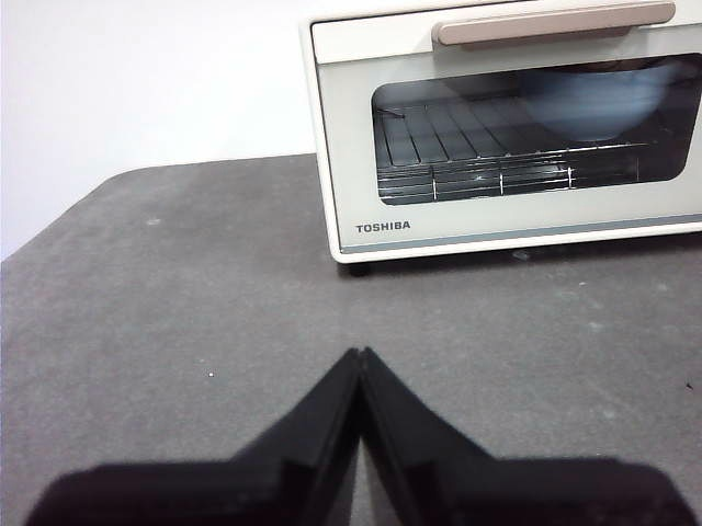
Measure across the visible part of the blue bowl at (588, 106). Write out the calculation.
True size ≈ 4.6 cm
Edges: (598, 72), (601, 139)
Size in pixels = √((601 - 598)² + (139 - 72)²) = 67 px
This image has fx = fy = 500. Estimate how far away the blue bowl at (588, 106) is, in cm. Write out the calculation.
Depth = focal length × true size / size in pixels = 500 × 4.6 / 67 = 34.3 cm
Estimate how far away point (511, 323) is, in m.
0.351
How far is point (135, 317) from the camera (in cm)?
40.6
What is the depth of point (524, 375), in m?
0.307
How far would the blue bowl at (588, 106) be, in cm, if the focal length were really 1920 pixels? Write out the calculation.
Depth = focal length × true size / size in pixels = 1920 × 4.6 / 67 = 131.8 cm
